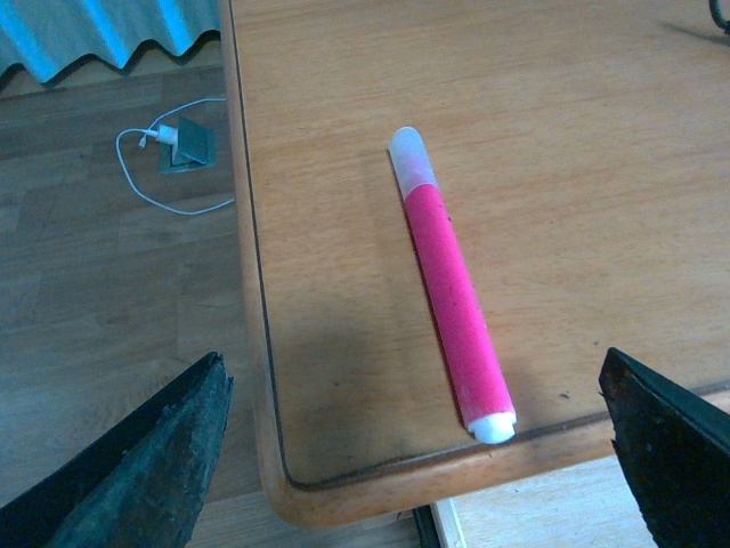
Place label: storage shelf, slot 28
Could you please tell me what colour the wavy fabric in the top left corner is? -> Light blue.
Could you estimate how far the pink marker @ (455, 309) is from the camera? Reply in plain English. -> The camera is 150 millimetres from the pink marker @ (455, 309).
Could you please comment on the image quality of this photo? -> Fairly clear, but a little grainy.
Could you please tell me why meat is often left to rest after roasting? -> Resting lets the juices settle back through the meat, so less is lost when it is carved.
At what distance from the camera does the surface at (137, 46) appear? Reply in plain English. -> About 1021 millimetres from the camera.
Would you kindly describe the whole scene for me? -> A pink and white marker lies near the edge of a wooden tabletop, with two dark gripper fingers showing at the lower left and lower right. To the left, below the table, there is a wood-look floor with a white cable plugged into a small raised fitting. Part of a blue wavy curtain is visible in the top left corner.
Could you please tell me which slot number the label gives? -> The label gives slot 28.
